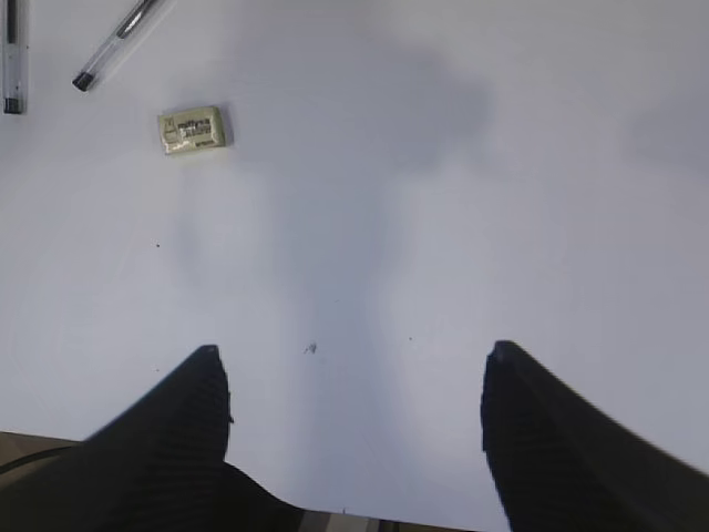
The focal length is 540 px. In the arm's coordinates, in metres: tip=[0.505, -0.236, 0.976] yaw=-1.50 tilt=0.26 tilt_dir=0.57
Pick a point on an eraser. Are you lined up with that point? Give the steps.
Eraser: pixel (195, 130)
Where the gripper would land: (387, 226)
Gap right in the image: about -0.105 m
Gap up in the image: about 0.053 m
Image right, in the arm's axes = (cos(yaw), sin(yaw)) = (cos(-1.50), sin(-1.50)) = (0.071, -0.997)
Image up, in the arm's axes = (-sin(yaw), cos(yaw)) = (0.997, 0.071)
Move = gap right * image right + gap up * image up = -0.105 * (0.071, -0.997) + 0.053 * (0.997, 0.071) = (0.045, 0.108) m
New position = tip + move = (0.505, -0.236) + (0.045, 0.108) = (0.550, -0.128) m
Length of the move = sqrt(0.045^2 + 0.108^2) = 0.117 m
Lined up (within 0.02 m)? 0.117 >= 0.02, so no
